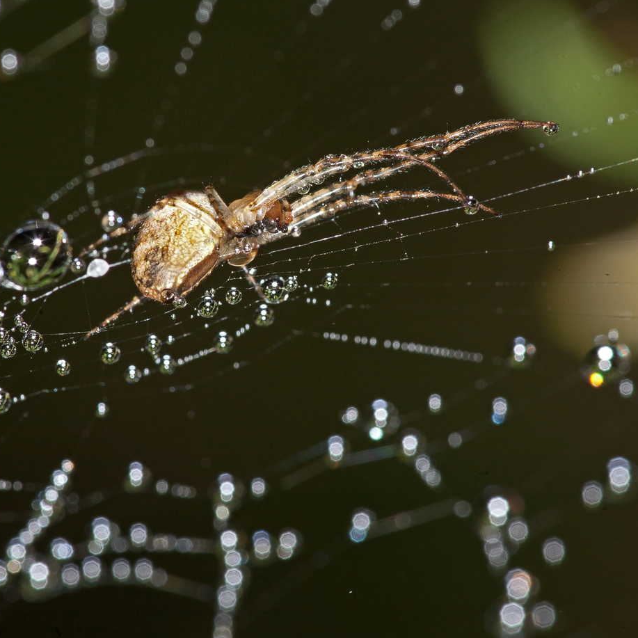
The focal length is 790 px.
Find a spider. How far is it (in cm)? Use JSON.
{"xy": [273, 212], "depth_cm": 3.0}
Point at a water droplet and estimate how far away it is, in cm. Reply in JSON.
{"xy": [33, 257], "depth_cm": 2.7}
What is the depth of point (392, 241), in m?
0.033
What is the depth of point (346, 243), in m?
0.032
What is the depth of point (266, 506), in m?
0.043
